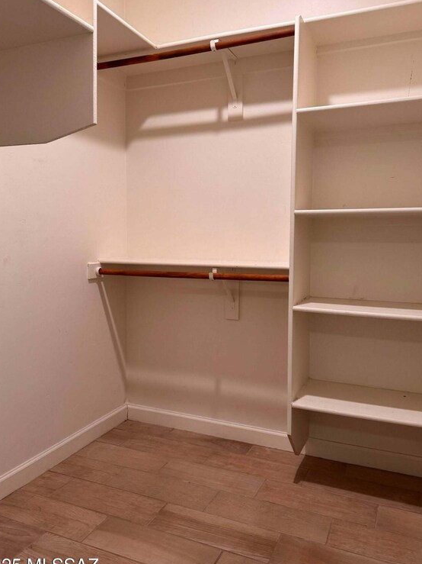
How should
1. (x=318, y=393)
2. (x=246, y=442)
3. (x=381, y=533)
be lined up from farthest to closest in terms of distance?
(x=246, y=442)
(x=318, y=393)
(x=381, y=533)

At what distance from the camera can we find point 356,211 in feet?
6.26

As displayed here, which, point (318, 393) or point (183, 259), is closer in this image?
point (318, 393)

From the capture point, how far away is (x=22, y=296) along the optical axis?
2086mm

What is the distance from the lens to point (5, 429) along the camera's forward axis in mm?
2031

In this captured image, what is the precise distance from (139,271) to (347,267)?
40.5 inches

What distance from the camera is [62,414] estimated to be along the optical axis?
7.69ft

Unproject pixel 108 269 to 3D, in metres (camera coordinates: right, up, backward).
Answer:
(-0.54, 0.06, -2.52)

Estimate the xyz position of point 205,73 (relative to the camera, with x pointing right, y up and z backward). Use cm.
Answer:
(-3, 110, -252)

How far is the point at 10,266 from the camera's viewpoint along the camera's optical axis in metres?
2.02

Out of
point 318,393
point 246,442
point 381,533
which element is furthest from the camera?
point 246,442

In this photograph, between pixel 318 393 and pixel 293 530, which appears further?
pixel 318 393

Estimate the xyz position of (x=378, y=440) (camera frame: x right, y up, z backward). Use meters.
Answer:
(0.79, -0.75, -2.30)

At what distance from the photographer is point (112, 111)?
2649mm

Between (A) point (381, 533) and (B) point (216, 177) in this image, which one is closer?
(A) point (381, 533)

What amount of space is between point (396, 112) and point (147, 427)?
2.06 metres

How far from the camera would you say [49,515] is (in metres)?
1.90

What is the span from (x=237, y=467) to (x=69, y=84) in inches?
70.8

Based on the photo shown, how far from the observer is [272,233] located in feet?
7.97

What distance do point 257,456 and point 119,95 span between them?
2.09 m

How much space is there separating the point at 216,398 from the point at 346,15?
1937 mm

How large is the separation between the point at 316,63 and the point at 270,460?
1.92 m

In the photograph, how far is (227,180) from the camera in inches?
99.1
